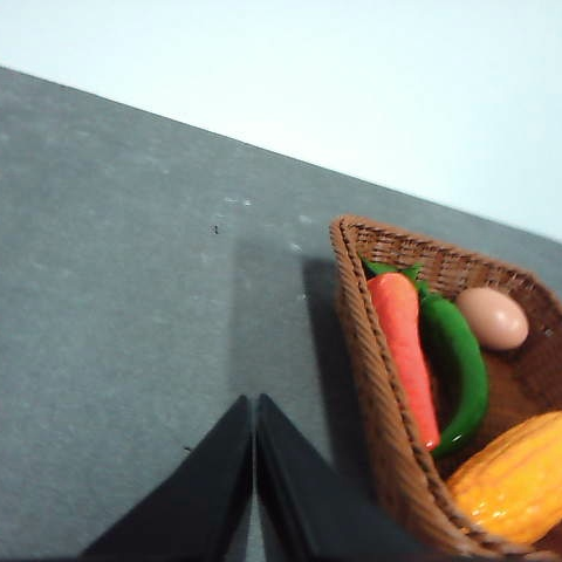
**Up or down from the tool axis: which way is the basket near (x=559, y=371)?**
down

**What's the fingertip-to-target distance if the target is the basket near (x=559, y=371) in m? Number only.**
0.35

